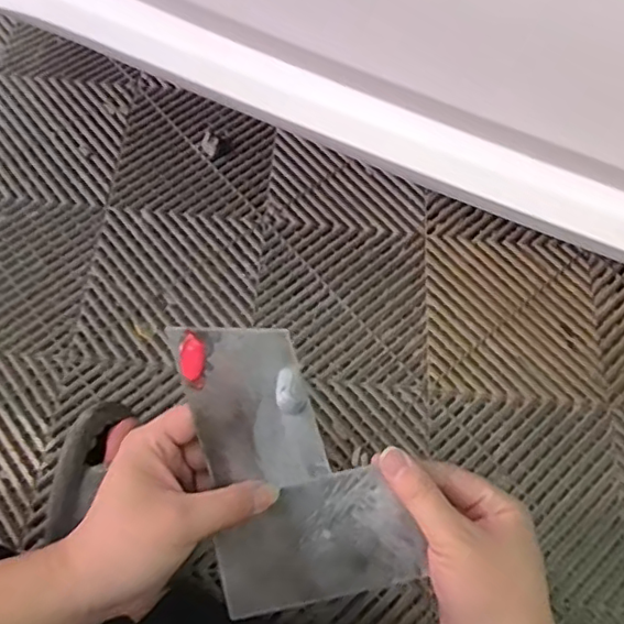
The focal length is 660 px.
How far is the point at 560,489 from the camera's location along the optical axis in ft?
2.362

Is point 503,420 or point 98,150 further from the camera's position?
point 98,150

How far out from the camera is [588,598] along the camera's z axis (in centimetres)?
67.7

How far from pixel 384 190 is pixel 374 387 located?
0.888ft

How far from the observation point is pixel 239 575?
425 mm

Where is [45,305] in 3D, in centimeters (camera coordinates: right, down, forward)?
(-31.7, -0.8, 77.3)

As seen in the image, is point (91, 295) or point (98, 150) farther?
point (98, 150)

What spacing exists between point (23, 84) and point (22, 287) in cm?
32.6

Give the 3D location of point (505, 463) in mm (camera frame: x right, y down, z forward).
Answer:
(209, 163, 730)

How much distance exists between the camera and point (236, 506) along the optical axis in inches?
15.74

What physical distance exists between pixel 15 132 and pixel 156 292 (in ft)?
1.053

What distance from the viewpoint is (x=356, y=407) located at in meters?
0.749

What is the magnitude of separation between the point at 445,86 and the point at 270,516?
484 mm

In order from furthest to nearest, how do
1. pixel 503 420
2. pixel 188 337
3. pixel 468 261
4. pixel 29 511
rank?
pixel 468 261 → pixel 503 420 → pixel 29 511 → pixel 188 337

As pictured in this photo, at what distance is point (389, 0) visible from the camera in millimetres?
622

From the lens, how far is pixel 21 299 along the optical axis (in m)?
0.773

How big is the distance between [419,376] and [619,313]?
0.265m

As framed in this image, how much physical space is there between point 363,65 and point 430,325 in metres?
0.310

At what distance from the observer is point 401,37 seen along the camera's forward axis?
652mm

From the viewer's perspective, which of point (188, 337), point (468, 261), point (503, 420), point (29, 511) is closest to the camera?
point (188, 337)

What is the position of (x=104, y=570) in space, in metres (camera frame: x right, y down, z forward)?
(-0.120, 0.148, 0.383)

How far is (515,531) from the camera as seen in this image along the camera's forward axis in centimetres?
40.6
